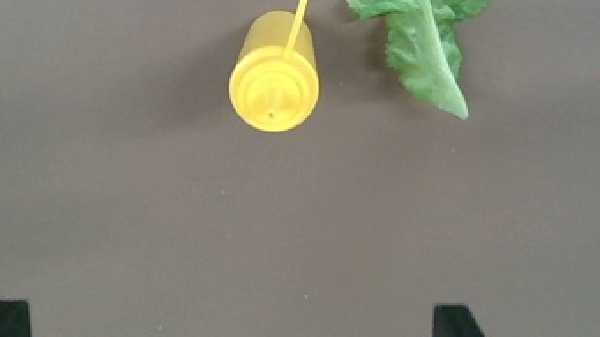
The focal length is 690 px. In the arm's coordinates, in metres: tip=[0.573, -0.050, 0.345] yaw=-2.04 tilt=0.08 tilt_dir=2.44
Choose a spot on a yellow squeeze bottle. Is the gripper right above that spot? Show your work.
Yellow squeeze bottle: at (272, 87)
Spot straight below the gripper: (265, 116)
Error right in the picture ≈ 0.005 m
Error up in the picture ≈ 0.015 m
Picture right, in the arm's axes = (cos(yaw), sin(yaw)) = (cos(-2.04), sin(-2.04)) = (-0.452, -0.892)
Picture up, in the arm's axes = (-sin(yaw), cos(yaw)) = (0.892, -0.452)
Move = error right × picture right + error up × picture up = 0.005 × (-0.452, -0.892) + 0.015 × (0.892, -0.452) = (0.011, -0.011) m
Target = tip + move = (0.573, -0.050) + (0.011, -0.011) = (0.584, -0.061) m
Distance to move = √(0.011² + (-0.011)²) = 0.016 m
Lined up (within 0.02 m)? 0.016 < 0.02, so yes
